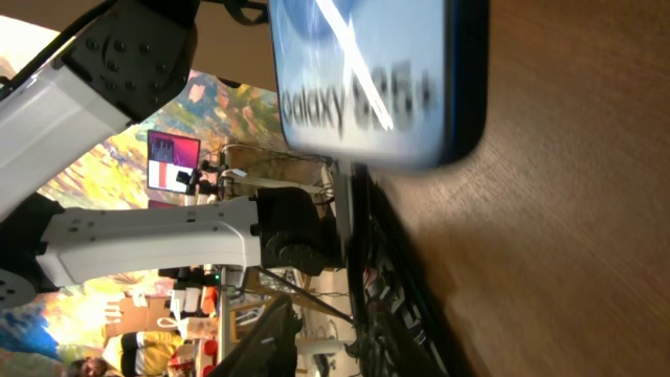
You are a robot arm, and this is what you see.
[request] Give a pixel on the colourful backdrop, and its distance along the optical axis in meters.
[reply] (115, 157), 2.37 meters
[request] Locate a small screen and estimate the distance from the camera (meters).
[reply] (172, 160), 2.36 meters
